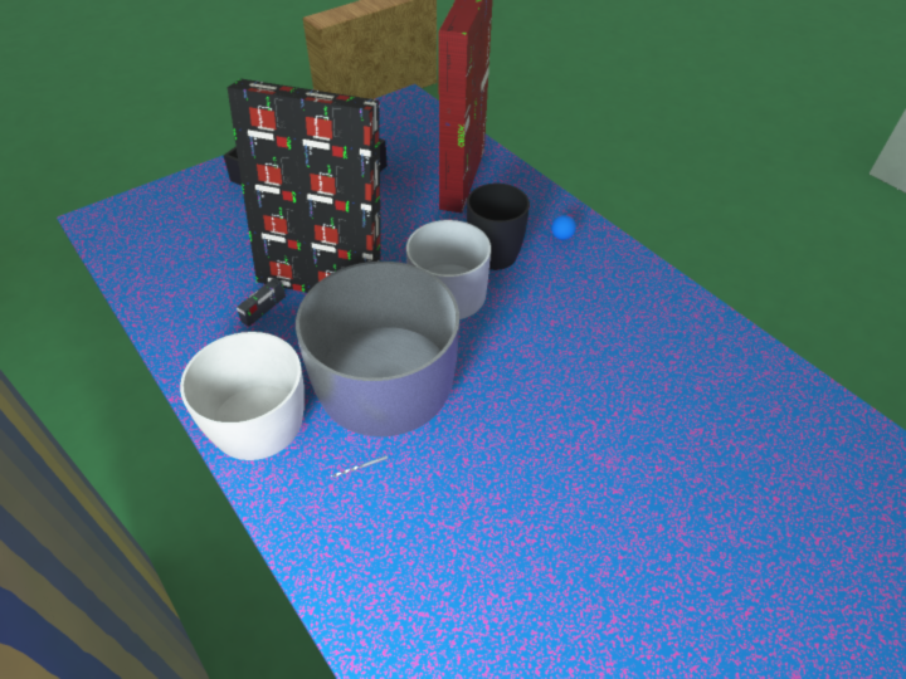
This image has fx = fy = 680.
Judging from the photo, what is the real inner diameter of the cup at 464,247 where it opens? 9 centimeters.
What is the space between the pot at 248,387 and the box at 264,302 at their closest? 8 centimeters.
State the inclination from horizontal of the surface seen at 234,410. 0 deg.
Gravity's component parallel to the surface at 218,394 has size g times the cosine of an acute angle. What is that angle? 12 deg.
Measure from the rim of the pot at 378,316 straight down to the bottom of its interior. 10 centimeters.
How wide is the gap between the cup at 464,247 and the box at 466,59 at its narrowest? 11 centimeters.
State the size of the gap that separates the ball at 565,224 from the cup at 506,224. 5 centimeters.
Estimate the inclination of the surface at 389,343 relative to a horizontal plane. 0 deg.
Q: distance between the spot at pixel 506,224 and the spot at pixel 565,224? 12 centimeters.
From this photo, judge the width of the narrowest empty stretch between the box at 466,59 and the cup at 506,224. 5 centimeters.
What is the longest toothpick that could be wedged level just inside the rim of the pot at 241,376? 11 centimeters.
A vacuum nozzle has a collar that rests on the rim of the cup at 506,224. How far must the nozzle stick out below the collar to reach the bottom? 8 centimeters.
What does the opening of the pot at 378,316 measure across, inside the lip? 15 centimeters.
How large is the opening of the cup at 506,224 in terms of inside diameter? 7 centimeters.
